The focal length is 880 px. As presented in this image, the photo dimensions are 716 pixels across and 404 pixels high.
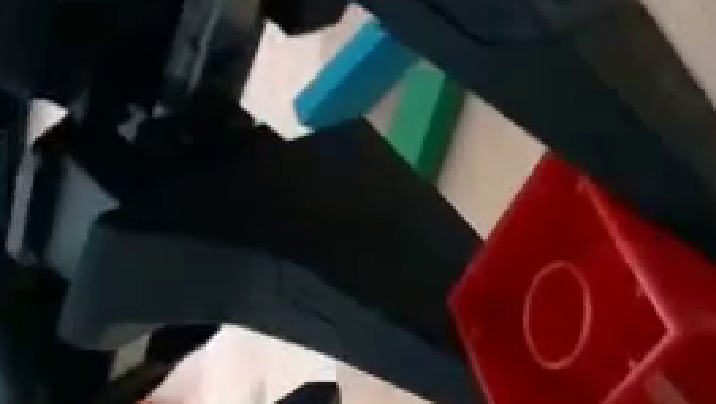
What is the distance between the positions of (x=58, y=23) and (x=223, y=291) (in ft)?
0.137

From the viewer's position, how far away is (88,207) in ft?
0.429

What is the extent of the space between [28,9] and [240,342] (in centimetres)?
31.5

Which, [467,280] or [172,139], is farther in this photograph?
[172,139]

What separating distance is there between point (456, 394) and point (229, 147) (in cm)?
5.5

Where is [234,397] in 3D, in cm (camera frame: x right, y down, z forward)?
(-5.7, 9.2, 41.2)

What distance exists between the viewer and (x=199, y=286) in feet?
0.415

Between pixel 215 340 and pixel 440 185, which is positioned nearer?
pixel 440 185

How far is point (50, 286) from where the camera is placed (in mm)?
152

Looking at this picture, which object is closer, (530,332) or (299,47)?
(530,332)

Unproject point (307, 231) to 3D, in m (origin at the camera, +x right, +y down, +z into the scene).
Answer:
(-0.007, 0.005, 0.129)

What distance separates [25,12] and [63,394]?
0.071 metres

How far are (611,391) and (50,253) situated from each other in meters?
0.089

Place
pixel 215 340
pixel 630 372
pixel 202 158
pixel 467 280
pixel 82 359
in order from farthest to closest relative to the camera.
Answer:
1. pixel 215 340
2. pixel 82 359
3. pixel 202 158
4. pixel 467 280
5. pixel 630 372

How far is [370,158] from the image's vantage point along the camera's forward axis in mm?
152

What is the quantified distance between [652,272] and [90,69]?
0.083m

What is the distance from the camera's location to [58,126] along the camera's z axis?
13.5 centimetres

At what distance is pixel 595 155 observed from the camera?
0.303 ft

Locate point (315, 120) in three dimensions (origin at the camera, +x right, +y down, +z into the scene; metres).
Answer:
(-0.017, -0.034, 0.388)

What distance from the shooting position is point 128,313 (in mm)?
129

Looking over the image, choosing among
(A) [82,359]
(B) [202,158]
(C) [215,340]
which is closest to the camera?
(B) [202,158]

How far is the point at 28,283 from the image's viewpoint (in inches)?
5.81

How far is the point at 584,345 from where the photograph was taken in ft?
0.307
